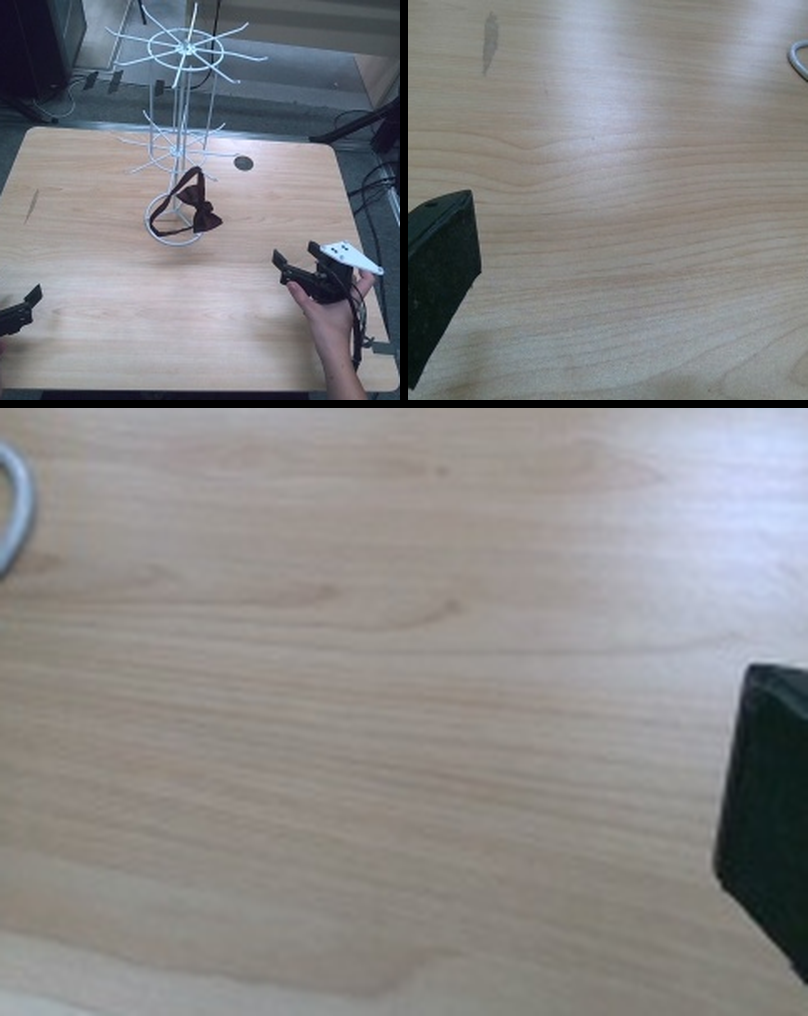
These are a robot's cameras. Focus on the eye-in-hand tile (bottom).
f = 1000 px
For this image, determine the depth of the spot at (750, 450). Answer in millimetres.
Depth: 293 millimetres.
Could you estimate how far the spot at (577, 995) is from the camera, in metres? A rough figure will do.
Roughly 0.19 metres from the viewpoint.
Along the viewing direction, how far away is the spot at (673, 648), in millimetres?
The camera is 244 millimetres from the spot at (673, 648).
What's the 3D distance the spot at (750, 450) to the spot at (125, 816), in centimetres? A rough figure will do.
approx 20 centimetres
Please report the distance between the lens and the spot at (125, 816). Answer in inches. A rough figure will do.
9 inches.
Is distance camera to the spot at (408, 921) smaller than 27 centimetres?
Yes
